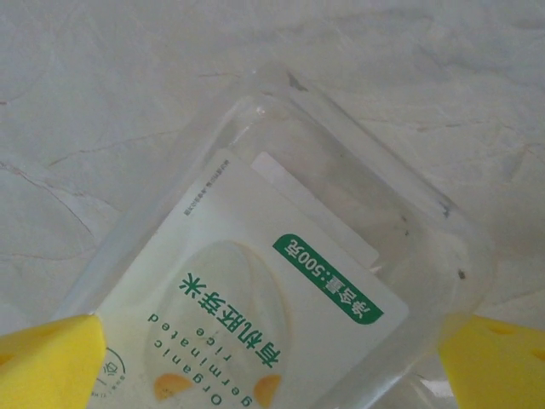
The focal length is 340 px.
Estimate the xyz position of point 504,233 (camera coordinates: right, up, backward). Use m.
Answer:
(0.088, -0.010, -0.122)

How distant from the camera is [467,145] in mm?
121

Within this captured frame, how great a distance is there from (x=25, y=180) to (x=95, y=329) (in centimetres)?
10.1

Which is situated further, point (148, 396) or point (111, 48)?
point (111, 48)

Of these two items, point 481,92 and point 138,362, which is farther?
point 481,92

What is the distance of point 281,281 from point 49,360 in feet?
0.18

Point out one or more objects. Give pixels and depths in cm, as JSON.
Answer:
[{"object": "white label", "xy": [255, 298], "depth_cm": 9.0}]

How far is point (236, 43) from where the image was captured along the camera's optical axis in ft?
0.42

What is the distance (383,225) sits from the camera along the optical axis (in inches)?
5.07

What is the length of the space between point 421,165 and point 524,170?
35 mm

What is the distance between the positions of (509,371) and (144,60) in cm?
15.3

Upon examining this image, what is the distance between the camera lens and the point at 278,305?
0.09m

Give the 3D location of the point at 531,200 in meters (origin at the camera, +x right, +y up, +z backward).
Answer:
(0.095, 0.002, -0.119)

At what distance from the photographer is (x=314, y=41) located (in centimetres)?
12.4

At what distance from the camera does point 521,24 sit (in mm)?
113

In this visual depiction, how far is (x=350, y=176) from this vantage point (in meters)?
0.13

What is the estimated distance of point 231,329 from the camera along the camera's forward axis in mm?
91
